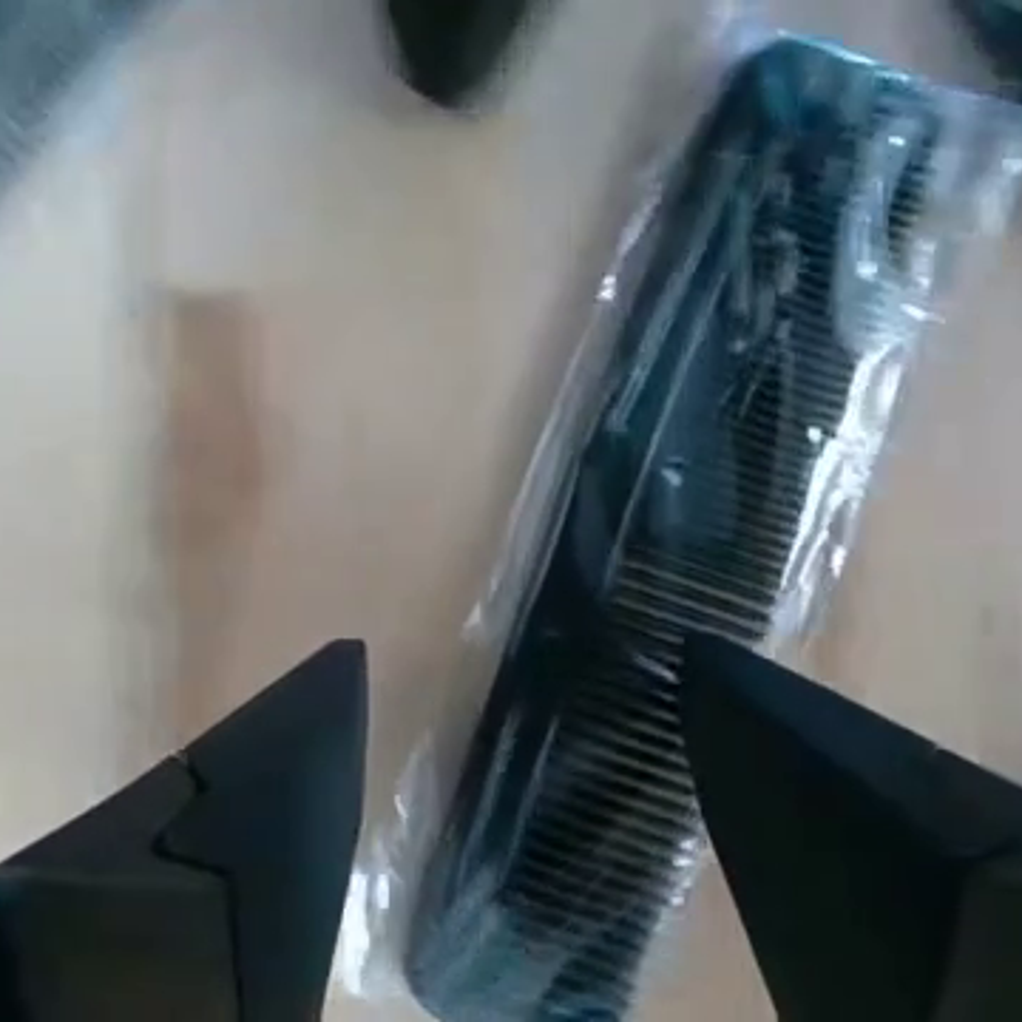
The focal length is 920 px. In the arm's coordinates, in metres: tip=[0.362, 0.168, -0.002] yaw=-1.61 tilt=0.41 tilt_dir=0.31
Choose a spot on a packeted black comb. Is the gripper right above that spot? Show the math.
Packeted black comb: at (691, 540)
Where the gripper would land: (539, 668)
Gap right in the picture ≈ 0.017 m
Gap up in the picture ≈ 0.015 m
Picture right, in the arm's axes = (cos(yaw), sin(yaw)) = (cos(-1.61), sin(-1.61)) = (-0.039, -0.999)
Picture up, in the arm's axes = (-sin(yaw), cos(yaw)) = (0.999, -0.039)
Move = gap right × picture right + gap up × picture up = 0.017 × (-0.039, -0.999) + 0.015 × (0.999, -0.039) = (0.014, -0.018) m
Goal = tip + move = (0.362, 0.168) + (0.014, -0.018) = (0.376, 0.150) m
Length of the move = √(0.014² + (-0.018)²) = 0.023 m
Lined up (within 0.02 m)? 0.023 ≥ 0.02, so no
